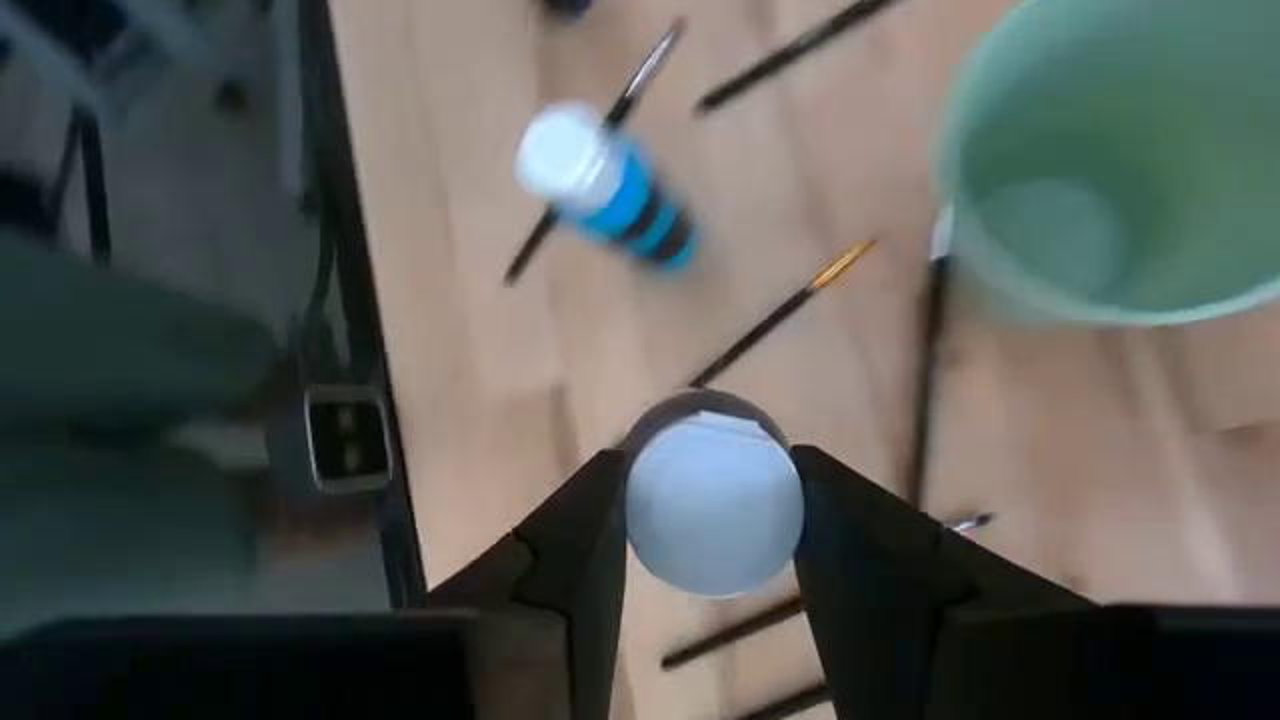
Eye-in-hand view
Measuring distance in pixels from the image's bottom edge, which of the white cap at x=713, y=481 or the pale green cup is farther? the pale green cup
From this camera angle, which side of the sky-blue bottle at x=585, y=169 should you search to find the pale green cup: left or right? right
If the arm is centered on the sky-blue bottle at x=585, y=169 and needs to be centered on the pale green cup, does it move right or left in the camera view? right
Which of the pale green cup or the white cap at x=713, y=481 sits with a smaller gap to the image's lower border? the white cap
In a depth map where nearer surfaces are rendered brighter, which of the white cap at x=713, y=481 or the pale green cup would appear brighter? the white cap
